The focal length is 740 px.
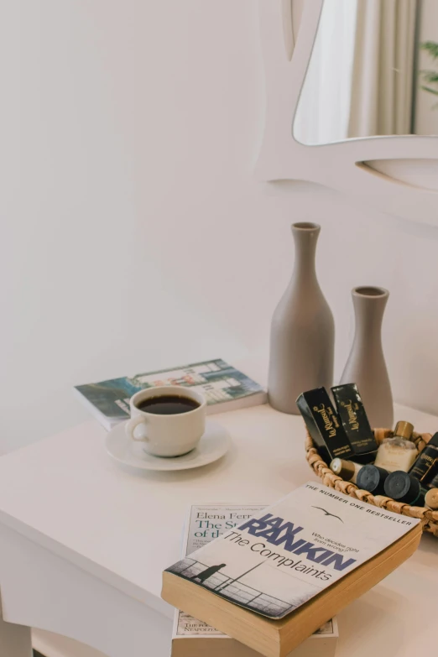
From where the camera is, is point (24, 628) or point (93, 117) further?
point (93, 117)

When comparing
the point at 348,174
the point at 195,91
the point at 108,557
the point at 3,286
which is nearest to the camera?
the point at 108,557

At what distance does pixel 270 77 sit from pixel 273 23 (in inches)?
3.1

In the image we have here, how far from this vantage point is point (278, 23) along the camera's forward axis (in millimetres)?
1136

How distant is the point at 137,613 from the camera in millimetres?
723

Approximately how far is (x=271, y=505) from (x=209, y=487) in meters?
0.16

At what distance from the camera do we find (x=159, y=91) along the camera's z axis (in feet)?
4.50

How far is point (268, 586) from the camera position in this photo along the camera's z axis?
59 cm

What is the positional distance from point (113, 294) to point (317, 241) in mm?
613

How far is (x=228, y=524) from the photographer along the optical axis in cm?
74

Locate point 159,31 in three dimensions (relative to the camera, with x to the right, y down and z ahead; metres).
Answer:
(-0.11, -0.54, 1.34)

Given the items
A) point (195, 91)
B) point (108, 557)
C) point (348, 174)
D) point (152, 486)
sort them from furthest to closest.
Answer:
point (195, 91) > point (348, 174) > point (152, 486) > point (108, 557)

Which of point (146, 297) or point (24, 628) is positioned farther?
point (146, 297)

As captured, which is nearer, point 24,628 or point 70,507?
point 70,507

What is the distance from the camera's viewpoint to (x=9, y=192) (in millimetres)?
1792

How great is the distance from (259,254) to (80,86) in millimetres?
568

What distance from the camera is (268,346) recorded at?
1.33 metres

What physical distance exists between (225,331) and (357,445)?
57cm

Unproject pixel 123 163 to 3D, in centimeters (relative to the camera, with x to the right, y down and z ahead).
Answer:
(-19, -33, 149)

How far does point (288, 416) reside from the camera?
106 centimetres

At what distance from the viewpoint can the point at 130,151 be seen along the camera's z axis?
57.7 inches

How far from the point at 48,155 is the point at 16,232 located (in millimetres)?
239

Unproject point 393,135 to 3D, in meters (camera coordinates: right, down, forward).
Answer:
(0.24, -0.26, 1.01)
